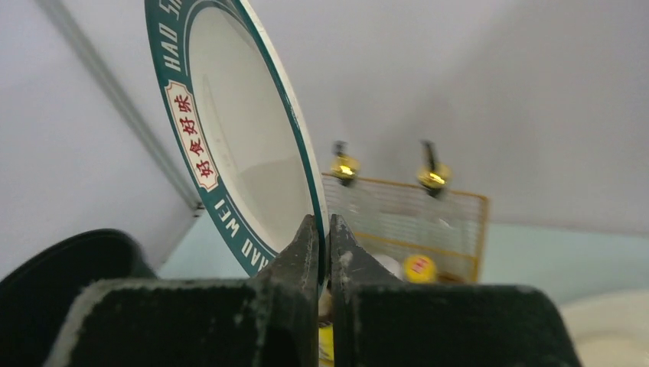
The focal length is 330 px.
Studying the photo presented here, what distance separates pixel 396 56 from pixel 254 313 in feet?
1.686

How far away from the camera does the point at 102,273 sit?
0.520 meters

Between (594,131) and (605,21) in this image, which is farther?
(594,131)

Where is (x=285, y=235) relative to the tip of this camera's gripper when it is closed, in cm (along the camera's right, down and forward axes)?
(-2.7, 1.6, 6.6)

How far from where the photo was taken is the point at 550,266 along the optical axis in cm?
55.7

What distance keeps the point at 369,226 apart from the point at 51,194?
62.1 cm

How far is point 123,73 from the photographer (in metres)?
0.692

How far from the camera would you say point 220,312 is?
3.3cm

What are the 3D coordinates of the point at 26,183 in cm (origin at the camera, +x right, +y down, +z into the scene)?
(-55.1, -0.2, 59.6)

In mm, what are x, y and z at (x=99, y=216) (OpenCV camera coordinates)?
(-503, 70, 718)

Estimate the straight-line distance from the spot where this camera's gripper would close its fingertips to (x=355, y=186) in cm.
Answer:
29.0

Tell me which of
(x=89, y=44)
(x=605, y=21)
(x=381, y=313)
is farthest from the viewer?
(x=89, y=44)

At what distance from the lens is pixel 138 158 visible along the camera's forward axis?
79.6 cm

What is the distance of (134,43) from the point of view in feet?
2.070

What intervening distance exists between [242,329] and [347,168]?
15.02 inches

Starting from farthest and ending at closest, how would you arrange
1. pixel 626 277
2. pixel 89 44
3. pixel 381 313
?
pixel 89 44 → pixel 626 277 → pixel 381 313

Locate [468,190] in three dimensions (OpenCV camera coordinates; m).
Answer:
(0.266, 0.011, 0.618)

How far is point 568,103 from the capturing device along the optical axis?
459mm

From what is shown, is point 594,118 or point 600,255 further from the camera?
point 600,255

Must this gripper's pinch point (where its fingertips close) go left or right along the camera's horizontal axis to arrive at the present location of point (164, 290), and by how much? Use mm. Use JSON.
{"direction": "left", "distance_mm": 16}

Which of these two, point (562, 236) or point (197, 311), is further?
point (562, 236)

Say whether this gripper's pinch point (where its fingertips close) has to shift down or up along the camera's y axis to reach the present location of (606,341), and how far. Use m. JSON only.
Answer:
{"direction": "down", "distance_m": 0.193}

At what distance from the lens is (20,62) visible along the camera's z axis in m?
0.579

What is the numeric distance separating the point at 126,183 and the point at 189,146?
0.645 m

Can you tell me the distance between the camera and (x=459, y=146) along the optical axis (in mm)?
562

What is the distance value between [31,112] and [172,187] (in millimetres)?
350

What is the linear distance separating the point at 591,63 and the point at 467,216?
0.253 meters
